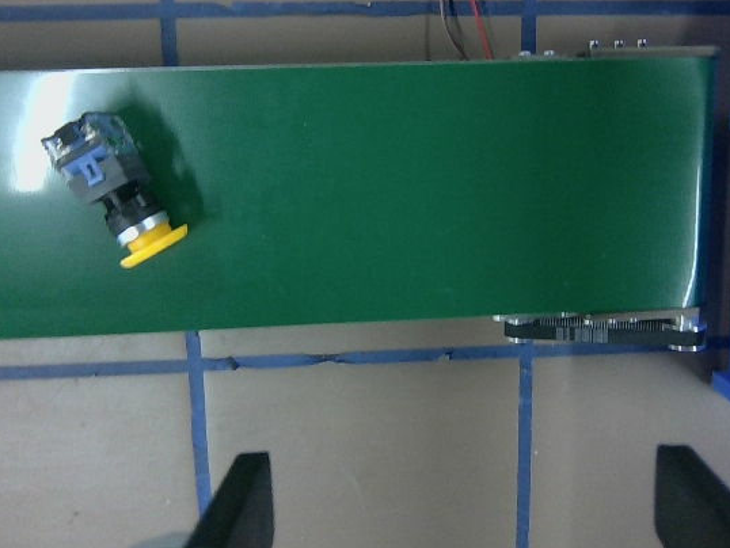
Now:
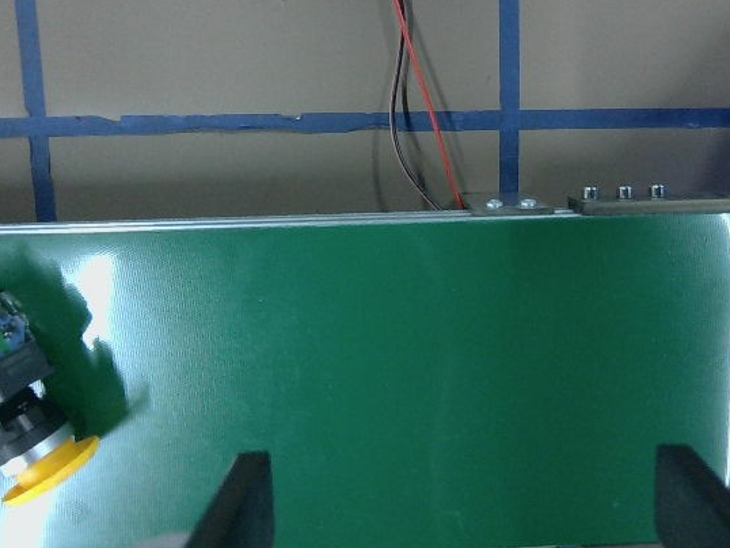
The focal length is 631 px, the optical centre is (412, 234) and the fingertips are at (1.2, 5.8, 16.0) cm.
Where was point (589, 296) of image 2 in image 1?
[590, 120]
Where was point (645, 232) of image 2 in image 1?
[631, 73]
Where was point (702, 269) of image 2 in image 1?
[673, 101]
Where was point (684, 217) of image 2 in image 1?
[661, 61]
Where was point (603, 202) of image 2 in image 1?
[603, 49]
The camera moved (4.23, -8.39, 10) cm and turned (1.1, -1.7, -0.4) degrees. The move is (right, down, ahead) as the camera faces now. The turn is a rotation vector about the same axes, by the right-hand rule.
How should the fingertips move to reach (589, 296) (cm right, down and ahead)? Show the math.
In image 1: (590, 120)
Lens distortion: small
Without the rotation = (590, 120) rotated by (-1.1, 1.7, 0.4) degrees = (611, 133)
Parallax in y = 133 - 296 = -163 px
Pixels from centre = 133 - 234 = -101 px
Depth = (focal length × move down - pixels from centre × move ahead) / parallax = (631 × (-8.39) - (-101) × 10) / (-163) = (-5294.09 - (-1010)) / (-163) = -4284.09 / (-163) = 26.3 cm
Right of the camera = (x - centre x) × depth / focal length = (589 - 412) × 26.3 / 631 = 7.4 cm
Down from the camera = (y - centre y) × depth / focal length = (296 - 234) × 26.3 / 631 = 2.6 cm
From the fingertips = (right, down, depth) - fingertips = (7.4, 2.6, 26.3) - (1.2, 5.8, 16.0) = (6.2, -3.2, 10.3) cm
Between the fingers? no
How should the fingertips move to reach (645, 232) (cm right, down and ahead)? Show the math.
In image 1: (631, 73)
Lens distortion: small
Without the rotation = (631, 73) rotated by (-1.1, 1.7, 0.4) degrees = (652, 86)
Parallax in y = 86 - 232 = -146 px
Pixels from centre = 86 - 234 = -148 px
Depth = (focal length × move down - pixels from centre × move ahead) / parallax = (631 × (-8.39) - (-148) × 10) / (-146) = (-5294.09 - (-1480)) / (-146) = -3814.09 / (-146) = 26.1 cm
Right of the camera = (x - centre x) × depth / focal length = (645 - 412) × 26.1 / 631 = 9.6 cm
Down from the camera = (y - centre y) × depth / focal length = (232 - 234) × 26.1 / 631 = -0.1 cm
From the fingertips = (right, down, depth) - fingertips = (9.6, -0.1, 26.1) - (1.2, 5.8, 16.0) = (8.4, -5.9, 10.1) cm
Between the fingers? no
